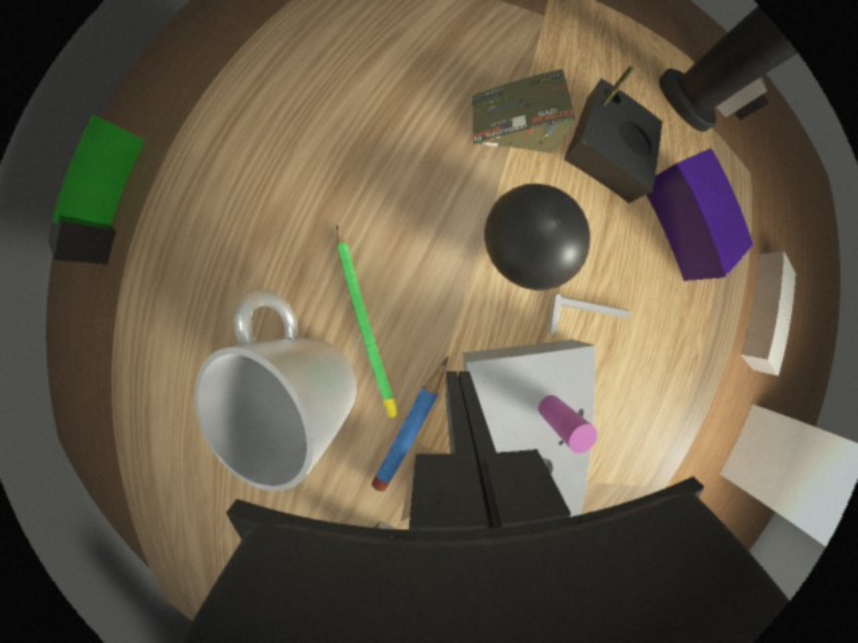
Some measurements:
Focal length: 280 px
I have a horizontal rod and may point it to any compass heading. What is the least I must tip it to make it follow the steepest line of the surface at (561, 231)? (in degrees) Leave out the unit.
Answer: 8
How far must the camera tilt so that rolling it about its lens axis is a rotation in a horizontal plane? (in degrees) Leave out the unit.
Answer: 4
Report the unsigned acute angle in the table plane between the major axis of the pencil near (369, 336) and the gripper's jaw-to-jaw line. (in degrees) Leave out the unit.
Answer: 73
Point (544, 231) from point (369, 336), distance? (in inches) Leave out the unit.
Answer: 5.2
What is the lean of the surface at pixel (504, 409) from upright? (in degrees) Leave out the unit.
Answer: 90
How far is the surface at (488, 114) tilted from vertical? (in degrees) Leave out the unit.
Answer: 52
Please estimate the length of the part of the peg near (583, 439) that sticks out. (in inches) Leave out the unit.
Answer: 1.9
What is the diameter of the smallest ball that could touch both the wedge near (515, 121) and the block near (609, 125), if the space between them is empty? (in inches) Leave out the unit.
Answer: 0.4
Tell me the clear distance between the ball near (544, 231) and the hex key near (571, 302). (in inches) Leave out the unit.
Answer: 0.6
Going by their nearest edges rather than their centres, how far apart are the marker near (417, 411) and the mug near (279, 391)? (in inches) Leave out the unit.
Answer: 1.5
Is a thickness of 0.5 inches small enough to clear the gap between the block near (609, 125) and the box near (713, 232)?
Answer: No
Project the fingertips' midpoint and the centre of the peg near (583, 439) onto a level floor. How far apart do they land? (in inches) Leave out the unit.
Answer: 2.6
